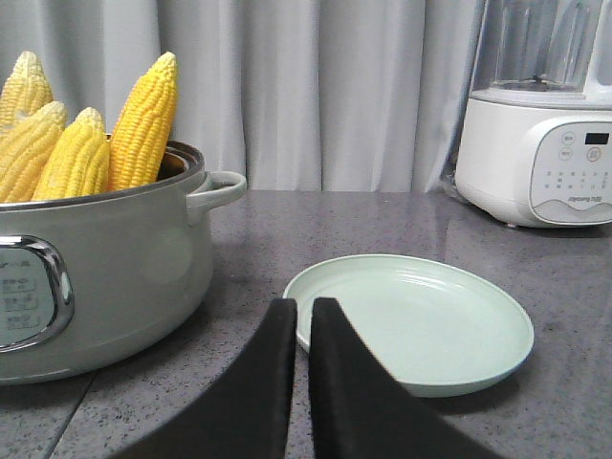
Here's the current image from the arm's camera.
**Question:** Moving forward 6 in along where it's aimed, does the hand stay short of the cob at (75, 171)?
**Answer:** yes

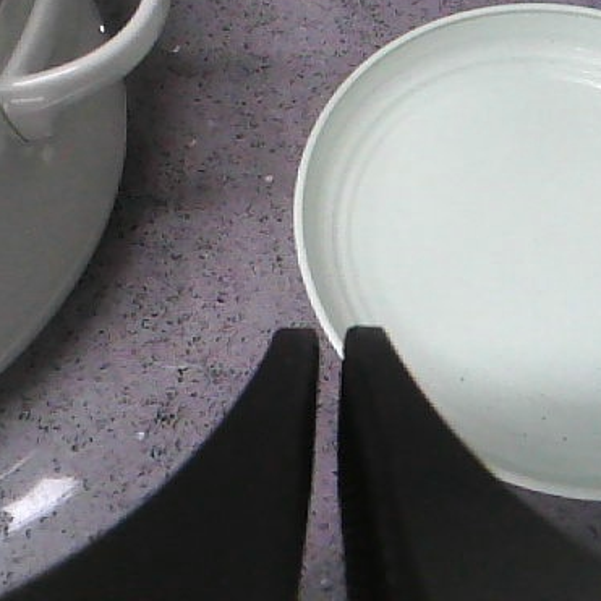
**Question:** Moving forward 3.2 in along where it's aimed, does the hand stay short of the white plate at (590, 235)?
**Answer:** yes

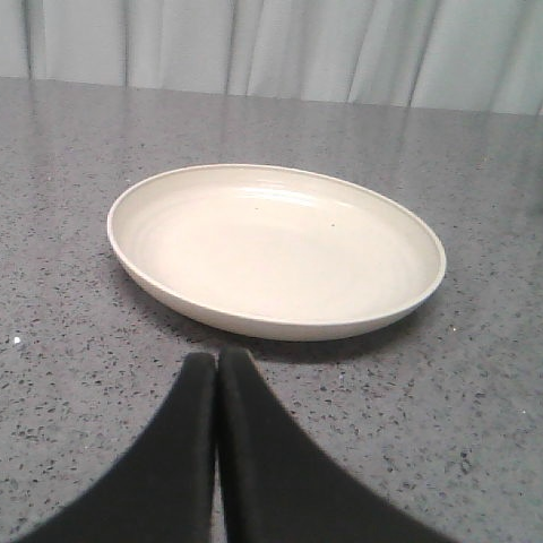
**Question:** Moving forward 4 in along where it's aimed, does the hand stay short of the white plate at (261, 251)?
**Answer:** yes

